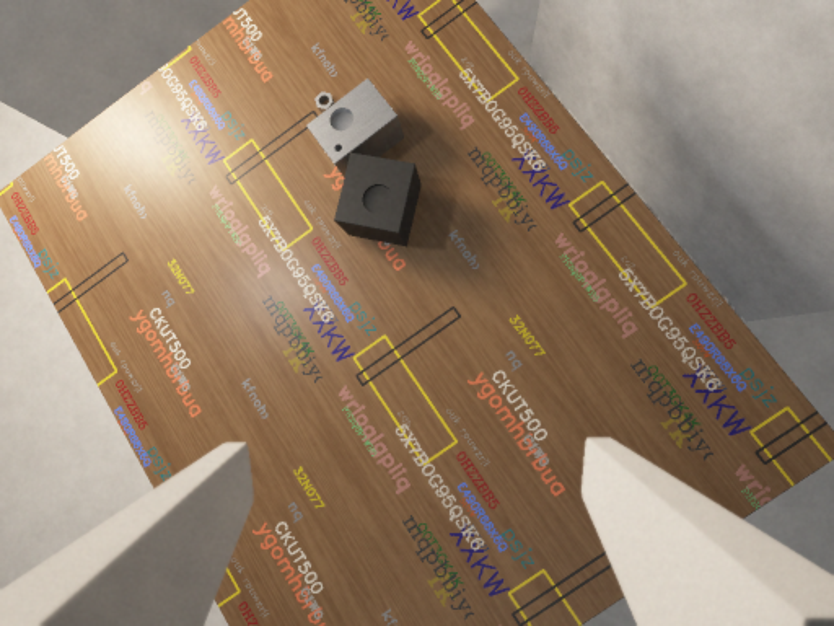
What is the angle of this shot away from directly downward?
9°.
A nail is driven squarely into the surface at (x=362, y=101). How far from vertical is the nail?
0°.
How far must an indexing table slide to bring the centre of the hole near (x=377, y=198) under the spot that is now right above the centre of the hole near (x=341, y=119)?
100 millimeters.
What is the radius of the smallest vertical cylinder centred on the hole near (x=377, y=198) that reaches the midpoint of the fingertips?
202 millimeters.
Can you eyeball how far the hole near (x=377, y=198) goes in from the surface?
4 millimeters.
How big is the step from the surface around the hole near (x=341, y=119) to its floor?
8 millimeters.
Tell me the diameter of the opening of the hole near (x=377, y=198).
31 millimeters.
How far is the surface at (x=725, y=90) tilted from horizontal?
90°.
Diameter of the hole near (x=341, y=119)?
26 millimeters.
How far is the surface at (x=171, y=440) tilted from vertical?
90°.
